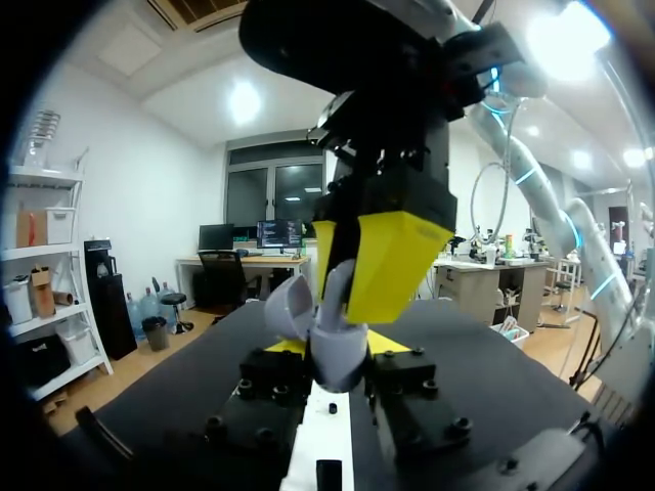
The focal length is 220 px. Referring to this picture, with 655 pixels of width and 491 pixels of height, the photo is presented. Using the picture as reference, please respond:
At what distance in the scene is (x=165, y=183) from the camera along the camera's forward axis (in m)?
1.90

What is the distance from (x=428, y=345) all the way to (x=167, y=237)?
9.152 ft

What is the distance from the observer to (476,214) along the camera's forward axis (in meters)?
2.51

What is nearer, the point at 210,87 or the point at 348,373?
the point at 348,373

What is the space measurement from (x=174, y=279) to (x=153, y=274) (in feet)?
1.29

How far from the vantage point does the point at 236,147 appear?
112.96 inches

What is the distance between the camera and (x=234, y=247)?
277.6cm

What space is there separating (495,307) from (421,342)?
1.44 metres

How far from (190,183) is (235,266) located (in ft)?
5.72

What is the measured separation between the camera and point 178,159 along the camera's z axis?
2.06 metres

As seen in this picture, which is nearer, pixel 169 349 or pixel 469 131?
pixel 169 349

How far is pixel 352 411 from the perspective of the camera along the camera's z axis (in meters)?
0.21

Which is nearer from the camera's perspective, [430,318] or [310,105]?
[430,318]

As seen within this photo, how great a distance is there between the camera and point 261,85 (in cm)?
160.0

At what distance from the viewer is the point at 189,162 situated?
2307 millimetres

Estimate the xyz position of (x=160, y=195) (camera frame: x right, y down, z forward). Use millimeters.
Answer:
(-2076, -637, 1833)

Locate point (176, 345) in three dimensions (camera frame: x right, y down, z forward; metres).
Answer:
(-1.475, 0.874, 1.425)

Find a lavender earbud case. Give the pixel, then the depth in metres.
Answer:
(338, 361), 0.073 metres
